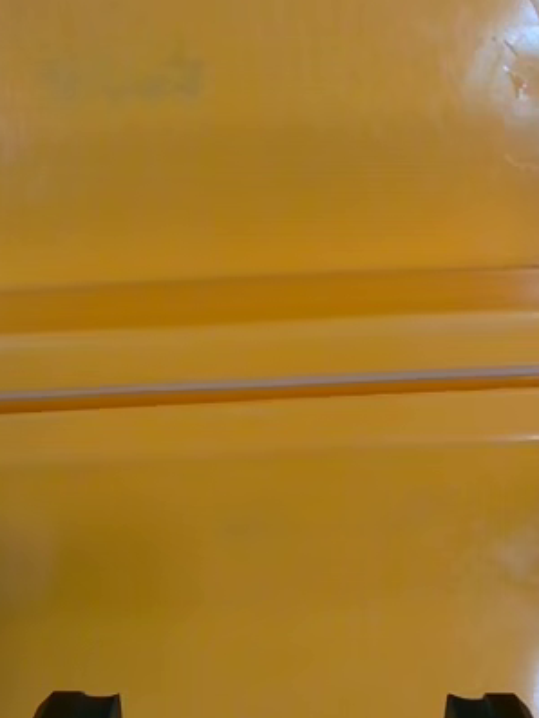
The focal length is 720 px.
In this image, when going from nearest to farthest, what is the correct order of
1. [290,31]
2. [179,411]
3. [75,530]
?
[179,411], [290,31], [75,530]

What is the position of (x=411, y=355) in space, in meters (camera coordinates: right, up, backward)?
(0.036, 0.001, -0.181)

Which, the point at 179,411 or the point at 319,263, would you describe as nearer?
the point at 179,411

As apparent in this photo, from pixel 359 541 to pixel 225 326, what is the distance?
0.386ft

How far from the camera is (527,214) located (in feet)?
0.774

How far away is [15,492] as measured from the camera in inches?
10.07

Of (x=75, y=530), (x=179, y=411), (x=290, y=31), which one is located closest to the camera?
(x=179, y=411)

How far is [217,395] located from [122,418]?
0.025 metres

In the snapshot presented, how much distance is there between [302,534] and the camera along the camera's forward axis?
25.9cm

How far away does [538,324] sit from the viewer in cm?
18.0

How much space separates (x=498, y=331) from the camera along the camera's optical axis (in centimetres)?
18.0

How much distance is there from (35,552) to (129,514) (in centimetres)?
3.8

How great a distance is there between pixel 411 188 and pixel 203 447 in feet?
0.372

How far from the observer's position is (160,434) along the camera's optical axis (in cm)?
18.1

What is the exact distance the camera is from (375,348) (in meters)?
0.181

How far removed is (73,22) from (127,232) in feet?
0.216

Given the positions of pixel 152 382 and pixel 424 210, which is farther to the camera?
pixel 424 210

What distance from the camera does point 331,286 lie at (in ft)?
0.762

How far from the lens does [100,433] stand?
0.595 feet

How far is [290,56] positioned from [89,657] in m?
0.226

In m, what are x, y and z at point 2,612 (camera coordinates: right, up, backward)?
(-0.099, -0.094, -0.265)

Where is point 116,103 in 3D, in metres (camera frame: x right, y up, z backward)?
(-0.048, 0.081, -0.228)

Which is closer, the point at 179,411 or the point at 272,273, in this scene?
the point at 179,411
